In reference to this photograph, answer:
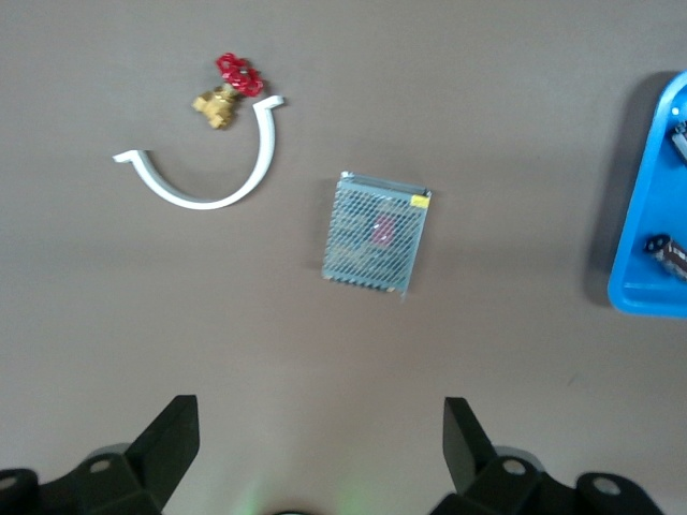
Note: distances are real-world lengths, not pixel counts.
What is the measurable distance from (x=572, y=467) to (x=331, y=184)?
1.722 feet

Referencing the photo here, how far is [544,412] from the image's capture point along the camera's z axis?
0.564 metres

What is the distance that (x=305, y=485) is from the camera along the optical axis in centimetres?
63.1

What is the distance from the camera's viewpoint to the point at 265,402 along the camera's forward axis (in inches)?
23.08

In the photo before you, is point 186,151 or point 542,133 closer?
point 542,133

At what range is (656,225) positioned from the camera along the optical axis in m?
0.474

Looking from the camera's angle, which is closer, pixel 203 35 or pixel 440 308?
pixel 203 35

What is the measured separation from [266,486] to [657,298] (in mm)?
595

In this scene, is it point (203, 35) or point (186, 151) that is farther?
point (186, 151)

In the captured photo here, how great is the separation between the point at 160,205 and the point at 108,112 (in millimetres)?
117

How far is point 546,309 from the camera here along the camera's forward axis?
51.6 cm

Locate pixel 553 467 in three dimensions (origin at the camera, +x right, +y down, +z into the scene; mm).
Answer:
(296, 295, 592)

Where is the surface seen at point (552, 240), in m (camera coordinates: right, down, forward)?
(0.242, -0.025, 0.488)

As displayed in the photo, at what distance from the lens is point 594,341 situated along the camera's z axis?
0.526m

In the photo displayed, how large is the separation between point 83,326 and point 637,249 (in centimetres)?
71.3

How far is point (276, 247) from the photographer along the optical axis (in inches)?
20.12

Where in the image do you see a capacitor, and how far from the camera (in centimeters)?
(671, 255), 45.7 centimeters

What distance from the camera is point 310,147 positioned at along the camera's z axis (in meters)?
0.471
